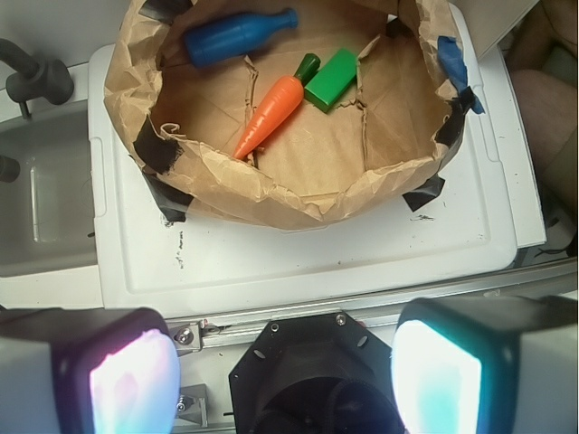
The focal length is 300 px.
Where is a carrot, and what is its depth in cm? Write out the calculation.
Pixel: (268, 115)
Edges: (265, 96), (286, 117)
Size in the image = sqrt((286 - 265)**2 + (117 - 96)**2) = 30 px
Actual size ~ 2.7 cm
Distance from the camera = focal length * actual size / size in the image = 300 * 2.7 / 30 = 27.0 cm
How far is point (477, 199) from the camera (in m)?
0.283
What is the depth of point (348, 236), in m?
0.284
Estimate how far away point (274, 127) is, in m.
0.274
